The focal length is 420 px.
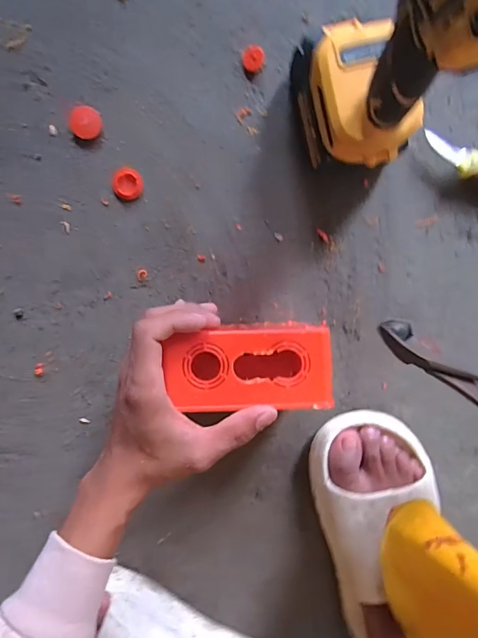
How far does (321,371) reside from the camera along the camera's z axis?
29.2 centimetres

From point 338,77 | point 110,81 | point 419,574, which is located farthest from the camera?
point 110,81

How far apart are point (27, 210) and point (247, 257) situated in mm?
209

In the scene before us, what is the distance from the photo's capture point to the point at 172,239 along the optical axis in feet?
1.306

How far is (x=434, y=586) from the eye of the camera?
0.255 meters

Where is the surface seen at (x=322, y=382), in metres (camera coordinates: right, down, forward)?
(0.059, 0.045, 0.292)

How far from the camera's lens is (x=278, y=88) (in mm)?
384

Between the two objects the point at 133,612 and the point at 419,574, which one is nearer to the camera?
the point at 419,574

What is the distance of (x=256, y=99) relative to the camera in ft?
1.257

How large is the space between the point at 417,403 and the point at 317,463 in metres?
0.120

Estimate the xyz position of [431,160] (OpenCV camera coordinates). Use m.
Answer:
(0.182, -0.149, 0.395)

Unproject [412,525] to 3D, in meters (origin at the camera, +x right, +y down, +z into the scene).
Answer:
(0.122, 0.145, 0.294)

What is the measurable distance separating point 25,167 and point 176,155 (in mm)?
137

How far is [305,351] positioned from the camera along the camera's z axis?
291 millimetres

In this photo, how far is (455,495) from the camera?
43.1cm

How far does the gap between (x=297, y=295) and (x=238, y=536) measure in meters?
0.262

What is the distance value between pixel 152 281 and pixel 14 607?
0.874ft

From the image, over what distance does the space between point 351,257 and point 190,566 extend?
360 millimetres

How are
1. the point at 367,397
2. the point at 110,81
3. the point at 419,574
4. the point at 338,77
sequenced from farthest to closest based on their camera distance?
1. the point at 367,397
2. the point at 110,81
3. the point at 338,77
4. the point at 419,574

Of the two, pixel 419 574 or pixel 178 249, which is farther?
pixel 178 249

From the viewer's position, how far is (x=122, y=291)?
404 millimetres

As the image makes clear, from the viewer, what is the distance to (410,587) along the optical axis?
0.915 feet

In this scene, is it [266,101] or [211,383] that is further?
[266,101]
